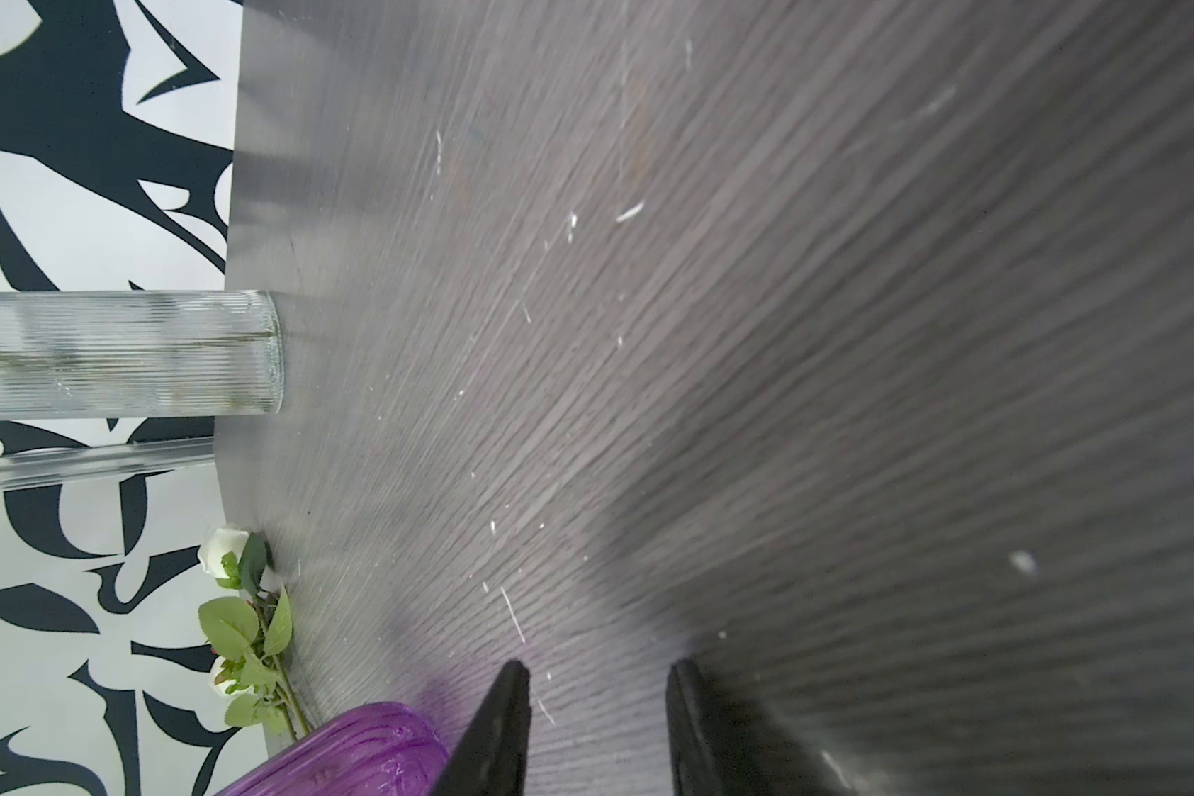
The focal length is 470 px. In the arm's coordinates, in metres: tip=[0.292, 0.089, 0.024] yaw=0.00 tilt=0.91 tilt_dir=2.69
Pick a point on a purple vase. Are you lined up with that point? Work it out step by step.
Purple vase: at (356, 777)
Where the gripper would land if lowered vertically: (649, 654)
Offset right in the picture ≈ -0.105 m
Offset up in the picture ≈ -0.078 m
Picture right, in the arm's axes = (cos(yaw), sin(yaw)) = (cos(0.00), sin(0.00)) = (1.000, 0.000)
Picture up, in the arm's axes = (-sin(yaw), cos(yaw)) = (0.000, 1.000)
Move = offset right · picture right + offset up · picture up = -0.105 · (1.000, 0.000) + (-0.078) · (0.000, 1.000) = (-0.105, -0.078) m
New position = tip + move = (0.292, 0.089) + (-0.105, -0.078) = (0.187, 0.011) m
Length of the move = √((-0.105)² + (-0.078)²) = 0.131 m
Lined up (within 0.02 m)? 0.131 ≥ 0.02, so no
